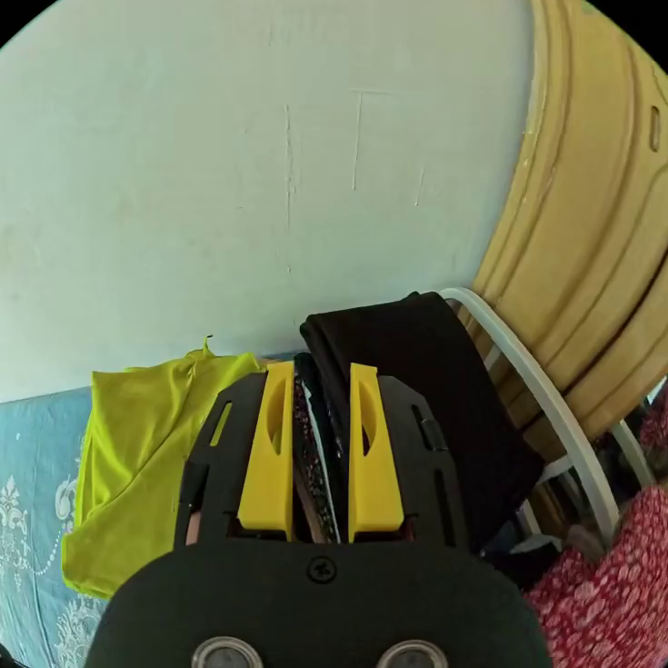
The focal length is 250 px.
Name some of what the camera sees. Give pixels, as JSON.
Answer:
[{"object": "folded black pants", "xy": [438, 393]}, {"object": "white bar", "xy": [548, 393]}]

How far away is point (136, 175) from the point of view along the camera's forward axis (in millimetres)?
329

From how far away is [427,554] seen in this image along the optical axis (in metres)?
0.04

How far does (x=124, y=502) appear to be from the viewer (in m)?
0.17

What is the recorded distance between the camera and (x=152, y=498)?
18.5 centimetres

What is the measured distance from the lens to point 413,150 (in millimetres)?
438

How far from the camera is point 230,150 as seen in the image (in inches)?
14.42
